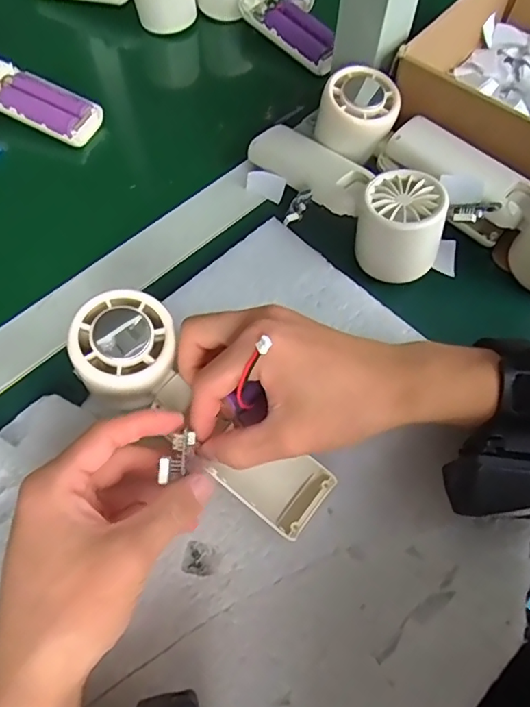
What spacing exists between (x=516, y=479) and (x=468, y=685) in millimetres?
104

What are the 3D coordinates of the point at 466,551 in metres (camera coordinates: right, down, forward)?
(0.110, 0.107, 0.289)

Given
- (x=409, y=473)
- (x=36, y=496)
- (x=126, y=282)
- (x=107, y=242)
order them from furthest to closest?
(x=107, y=242) → (x=126, y=282) → (x=409, y=473) → (x=36, y=496)

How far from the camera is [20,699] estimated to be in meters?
0.20

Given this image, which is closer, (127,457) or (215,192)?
(127,457)

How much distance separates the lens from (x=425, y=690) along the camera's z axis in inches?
10.26

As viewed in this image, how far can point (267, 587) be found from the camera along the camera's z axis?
28.1cm

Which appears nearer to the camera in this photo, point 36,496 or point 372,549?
point 36,496

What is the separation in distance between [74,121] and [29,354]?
20.2cm

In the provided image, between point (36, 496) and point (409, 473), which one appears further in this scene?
point (409, 473)

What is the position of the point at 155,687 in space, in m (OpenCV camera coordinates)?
(-0.053, 0.161, 0.256)

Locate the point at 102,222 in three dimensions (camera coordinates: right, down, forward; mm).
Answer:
(-278, -224, 910)

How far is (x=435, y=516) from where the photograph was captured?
0.972 feet

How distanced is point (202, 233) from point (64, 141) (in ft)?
0.49

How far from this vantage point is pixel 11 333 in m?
0.34

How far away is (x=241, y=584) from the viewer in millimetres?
282

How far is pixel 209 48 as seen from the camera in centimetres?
54.0

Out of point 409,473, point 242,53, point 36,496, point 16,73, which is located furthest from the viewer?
point 242,53

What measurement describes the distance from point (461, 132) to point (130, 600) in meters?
0.36

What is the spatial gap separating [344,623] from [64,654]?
0.455 ft

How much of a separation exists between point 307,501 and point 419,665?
0.10 m

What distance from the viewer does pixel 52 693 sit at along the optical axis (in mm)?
202

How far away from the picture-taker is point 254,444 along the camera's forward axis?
0.26m
